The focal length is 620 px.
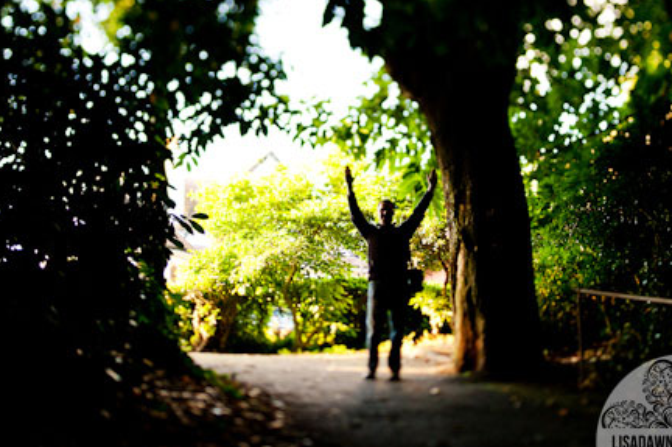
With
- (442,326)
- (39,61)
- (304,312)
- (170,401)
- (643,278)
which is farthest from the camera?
(304,312)

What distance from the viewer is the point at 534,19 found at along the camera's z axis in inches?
212

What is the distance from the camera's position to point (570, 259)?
9.17 m

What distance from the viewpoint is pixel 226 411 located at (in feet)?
17.2

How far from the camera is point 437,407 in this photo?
5.29m

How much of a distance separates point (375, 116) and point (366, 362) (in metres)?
3.81

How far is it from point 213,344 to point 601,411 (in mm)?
13706

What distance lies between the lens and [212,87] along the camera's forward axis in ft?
23.3

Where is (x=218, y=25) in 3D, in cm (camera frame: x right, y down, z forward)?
(-95, -159, 503)

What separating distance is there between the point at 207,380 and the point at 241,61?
12.1 feet

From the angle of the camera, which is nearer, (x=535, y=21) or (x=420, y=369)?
(x=535, y=21)

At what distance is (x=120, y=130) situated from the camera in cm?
629

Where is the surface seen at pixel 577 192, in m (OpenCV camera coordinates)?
(3.44, -0.44, 8.84)

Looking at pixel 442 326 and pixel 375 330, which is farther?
pixel 442 326

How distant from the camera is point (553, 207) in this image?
9615mm

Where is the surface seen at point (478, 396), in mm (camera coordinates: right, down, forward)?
(1279, 1554, 5558)

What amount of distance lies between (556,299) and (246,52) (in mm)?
5350

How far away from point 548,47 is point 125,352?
4.77 m

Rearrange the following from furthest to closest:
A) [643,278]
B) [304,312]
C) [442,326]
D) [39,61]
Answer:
[304,312]
[442,326]
[643,278]
[39,61]

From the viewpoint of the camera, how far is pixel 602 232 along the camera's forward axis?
8.70 meters

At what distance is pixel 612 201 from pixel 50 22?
7.28 metres

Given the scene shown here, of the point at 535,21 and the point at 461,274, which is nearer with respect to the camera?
the point at 535,21

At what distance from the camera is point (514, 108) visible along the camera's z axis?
8.15 m
